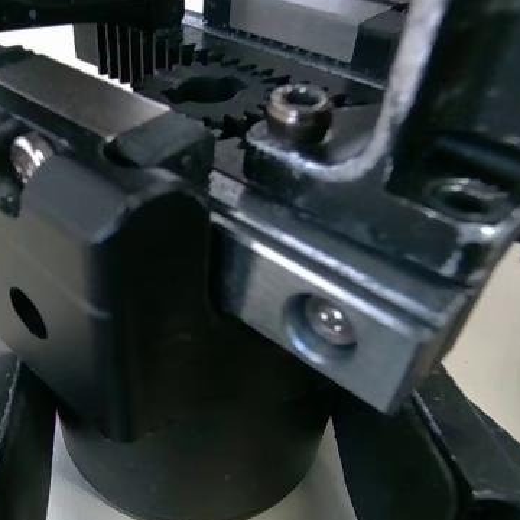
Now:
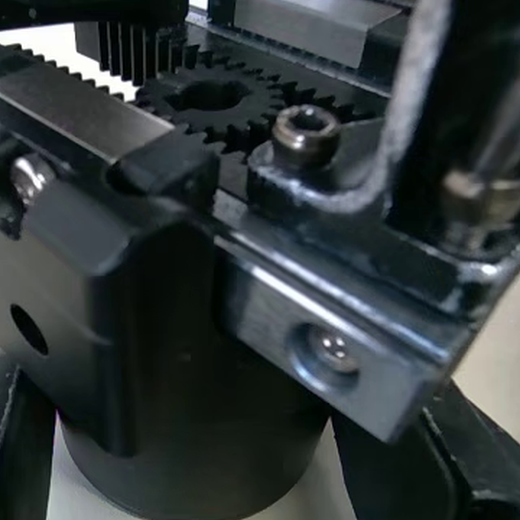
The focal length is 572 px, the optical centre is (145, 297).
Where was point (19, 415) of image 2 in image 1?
on the gripper
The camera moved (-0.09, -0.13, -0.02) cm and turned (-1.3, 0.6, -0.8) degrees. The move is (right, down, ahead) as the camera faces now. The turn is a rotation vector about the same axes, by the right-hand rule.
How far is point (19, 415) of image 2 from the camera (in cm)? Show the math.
In image 1: it moves with the camera, so can't triangulate
Depth ~ 6.6 cm
